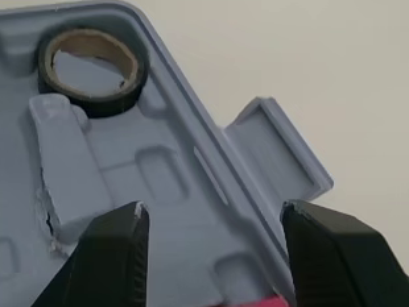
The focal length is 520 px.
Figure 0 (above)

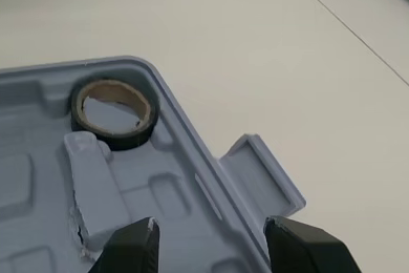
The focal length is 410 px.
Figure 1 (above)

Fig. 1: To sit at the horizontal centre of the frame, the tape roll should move right.
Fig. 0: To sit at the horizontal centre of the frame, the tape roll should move right.
